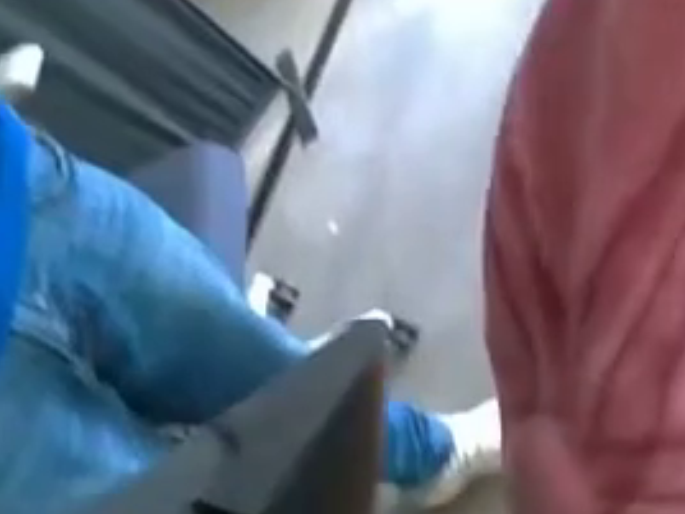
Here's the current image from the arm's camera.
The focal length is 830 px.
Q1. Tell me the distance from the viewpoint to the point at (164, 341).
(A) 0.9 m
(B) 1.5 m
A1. (A) 0.9 m

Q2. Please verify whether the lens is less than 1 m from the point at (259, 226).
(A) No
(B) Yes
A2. (A) No

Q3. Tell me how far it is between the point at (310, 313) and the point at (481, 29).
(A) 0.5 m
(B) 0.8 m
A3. (B) 0.8 m

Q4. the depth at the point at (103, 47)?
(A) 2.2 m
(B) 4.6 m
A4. (A) 2.2 m

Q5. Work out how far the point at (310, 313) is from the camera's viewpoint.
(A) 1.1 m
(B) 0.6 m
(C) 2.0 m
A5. (C) 2.0 m

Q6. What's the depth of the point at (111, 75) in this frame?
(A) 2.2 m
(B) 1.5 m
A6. (A) 2.2 m

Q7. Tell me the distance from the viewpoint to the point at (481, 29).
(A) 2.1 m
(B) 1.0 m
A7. (A) 2.1 m

